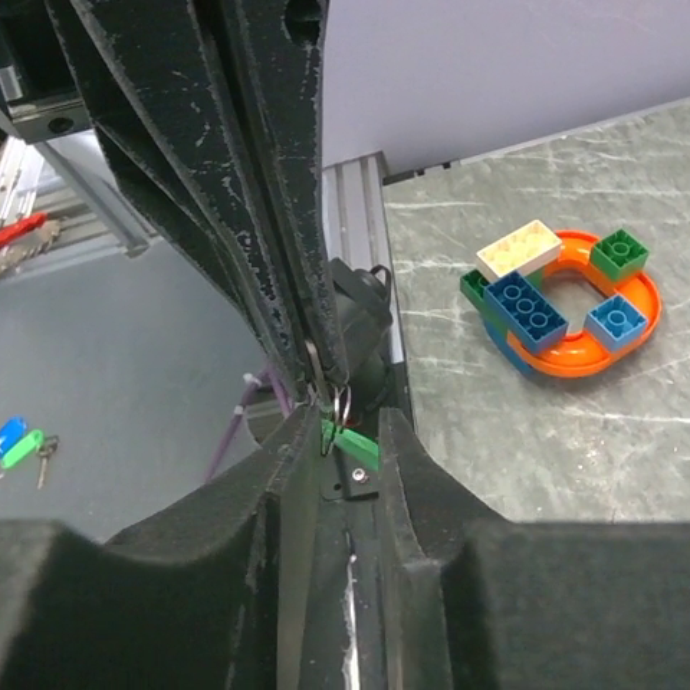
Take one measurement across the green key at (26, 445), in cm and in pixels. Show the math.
Real size ≈ 5.1 cm
Opposite edges: (1, 464), (44, 433)
Size in pixels = √((44 − 1)² + (464 − 433)²) = 53 px
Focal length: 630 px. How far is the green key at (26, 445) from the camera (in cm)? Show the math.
Distance from the camera = focal length × real size / size in pixels = 630 × 5.1 / 53 = 60.6 cm
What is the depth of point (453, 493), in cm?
9.1
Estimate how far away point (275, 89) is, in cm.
11.7
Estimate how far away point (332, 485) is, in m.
0.50
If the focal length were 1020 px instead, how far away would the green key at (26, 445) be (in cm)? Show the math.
Distance from the camera = focal length × real size / size in pixels = 1020 × 5.1 / 53 = 98.2 cm
